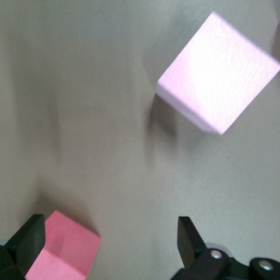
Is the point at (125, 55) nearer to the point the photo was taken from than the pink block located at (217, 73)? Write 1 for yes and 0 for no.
0
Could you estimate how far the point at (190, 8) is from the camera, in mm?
approx. 214 mm
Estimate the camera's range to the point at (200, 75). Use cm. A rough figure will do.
approx. 16 cm
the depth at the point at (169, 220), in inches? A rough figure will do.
approx. 9 in
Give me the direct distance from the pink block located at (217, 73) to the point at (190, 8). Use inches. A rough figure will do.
approx. 4 in
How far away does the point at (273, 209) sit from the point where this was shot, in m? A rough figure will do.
approx. 0.23 m
